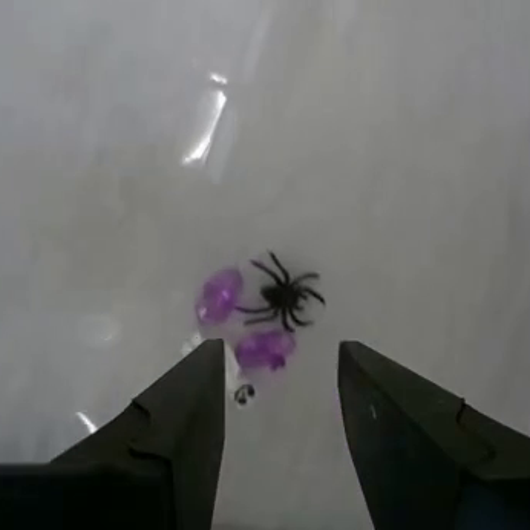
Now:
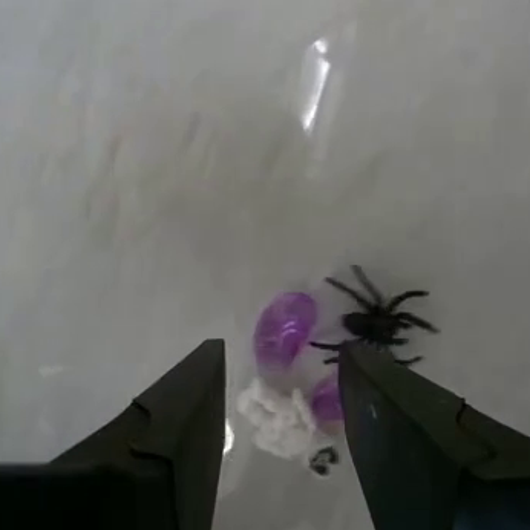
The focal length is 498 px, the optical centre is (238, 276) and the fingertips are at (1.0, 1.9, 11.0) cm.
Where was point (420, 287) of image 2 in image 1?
[314, 270]
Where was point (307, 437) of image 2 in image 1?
[232, 377]
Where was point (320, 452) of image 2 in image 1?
[241, 388]
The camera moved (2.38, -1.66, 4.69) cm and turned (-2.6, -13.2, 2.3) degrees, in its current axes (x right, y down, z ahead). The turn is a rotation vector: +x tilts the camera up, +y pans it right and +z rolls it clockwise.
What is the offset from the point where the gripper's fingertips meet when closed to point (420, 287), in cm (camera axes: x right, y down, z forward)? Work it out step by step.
Same point in image 1: (314, 270)
Lens distortion: small
Corrected for the turn = (314, 270) rotated by (2.6, 13.2, -2.3) degrees = (437, 240)
Disparity in y = 240 − 287 = -47 px
Pixels from centre = 240 − 276 = -36 px
Depth = (focal length × move down − pixels from centre × move ahead) / disparity = (498 × (-1.66) − (-36) × 4.69) / (-47) = (-826.68 − (-168.84)) / (-47) = -657.84 / (-47) = 14.0 cm
Right of the camera = (x − centre x) × depth / focal length = (420 − 238) × 14.0 / 498 = 5.1 cm
Down from the camera = (y − centre y) × depth / focal length = (287 − 276) × 14.0 / 498 = 0.3 cm
From the fingertips = (right, down, depth) − fingertips = (5.1, 0.3, 14.0) − (1.0, 1.9, 11.0) = (4.1, -1.6, 3.0) cm
Between the fingers? no
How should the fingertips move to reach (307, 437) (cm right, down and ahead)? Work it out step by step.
Same point in image 1: (232, 377)
Lens distortion: small
Corrected for the turn = (232, 377) rotated by (2.6, 13.2, -2.3) degrees = (352, 354)
Disparity in y = 354 − 437 = -83 px
Pixels from centre = 354 − 276 = 78 px
Depth = (focal length × move down − pixels from centre × move ahead) / disparity = (498 × (-1.66) − 78 × 4.69) / (-83) = (-826.68 − 365.82) / (-83) = -1192.5 / (-83) = 14.4 cm
Right of the camera = (x − centre x) × depth / focal length = (307 − 238) × 14.4 / 498 = 2.0 cm
Down from the camera = (y − centre y) × depth / focal length = (437 − 276) × 14.4 / 498 = 4.7 cm
From the fingertips = (right, down, depth) − fingertips = (2.0, 4.7, 14.4) − (1.0, 1.9, 11.0) = (1.0, 2.8, 3.4) cm
Between the fingers? no
